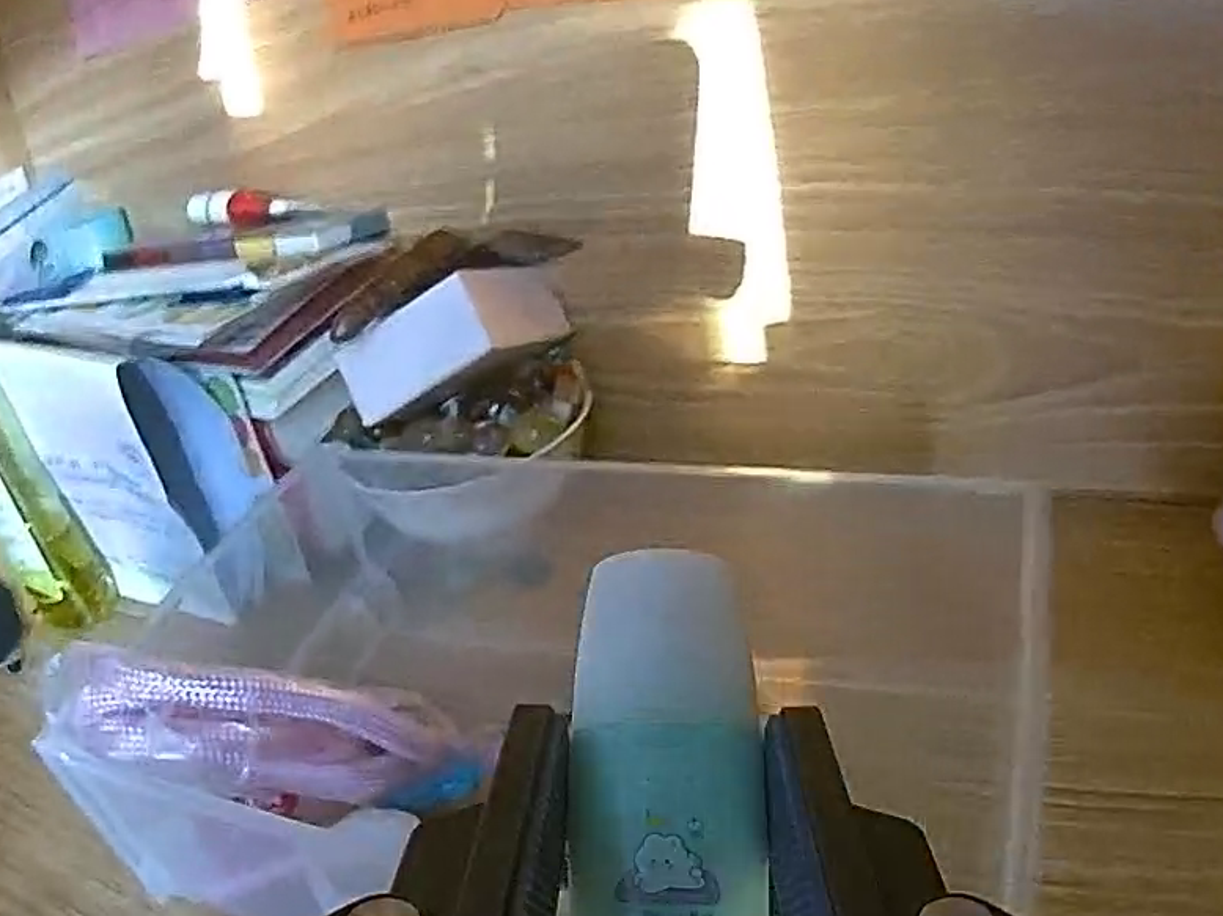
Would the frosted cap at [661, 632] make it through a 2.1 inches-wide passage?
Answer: Yes.
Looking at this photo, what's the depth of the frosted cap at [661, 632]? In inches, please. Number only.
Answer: 4.9
